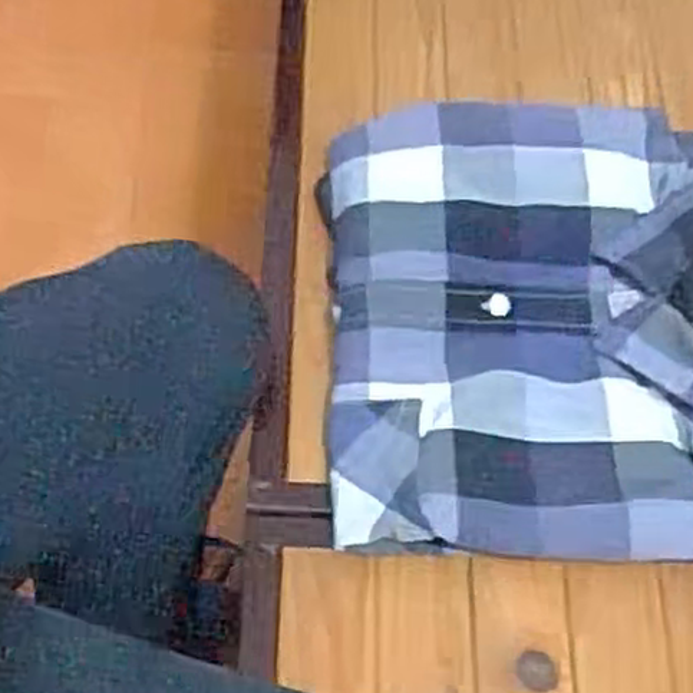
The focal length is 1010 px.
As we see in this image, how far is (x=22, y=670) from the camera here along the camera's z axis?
450 mm

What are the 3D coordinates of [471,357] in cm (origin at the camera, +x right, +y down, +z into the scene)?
(7.0, 0.7, 57.3)

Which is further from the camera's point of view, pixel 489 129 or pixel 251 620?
pixel 489 129

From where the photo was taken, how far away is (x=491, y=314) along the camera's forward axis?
1.930ft

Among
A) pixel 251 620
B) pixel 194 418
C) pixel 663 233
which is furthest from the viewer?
pixel 663 233

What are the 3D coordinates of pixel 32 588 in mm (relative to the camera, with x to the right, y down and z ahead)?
(-149, 115, 464)

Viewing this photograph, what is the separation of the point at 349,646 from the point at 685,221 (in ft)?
1.05

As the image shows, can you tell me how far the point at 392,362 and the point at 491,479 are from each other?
9.1 centimetres

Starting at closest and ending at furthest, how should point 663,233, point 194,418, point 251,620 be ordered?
point 251,620 → point 194,418 → point 663,233

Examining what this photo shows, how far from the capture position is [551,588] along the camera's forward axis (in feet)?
1.70

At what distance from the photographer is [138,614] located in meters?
0.48

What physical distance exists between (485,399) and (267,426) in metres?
0.12

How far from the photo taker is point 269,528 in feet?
1.74

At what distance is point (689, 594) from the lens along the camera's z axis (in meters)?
0.53

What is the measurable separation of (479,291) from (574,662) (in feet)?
0.70

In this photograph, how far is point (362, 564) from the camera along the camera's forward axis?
52.2 cm

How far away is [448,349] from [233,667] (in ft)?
0.70

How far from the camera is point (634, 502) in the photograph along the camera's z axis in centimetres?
52.0

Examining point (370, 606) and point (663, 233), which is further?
point (663, 233)

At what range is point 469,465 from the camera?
523mm

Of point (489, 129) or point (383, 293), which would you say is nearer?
point (383, 293)

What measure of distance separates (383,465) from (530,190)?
208 millimetres

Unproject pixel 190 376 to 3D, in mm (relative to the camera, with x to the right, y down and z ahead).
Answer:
(-86, 17, 550)
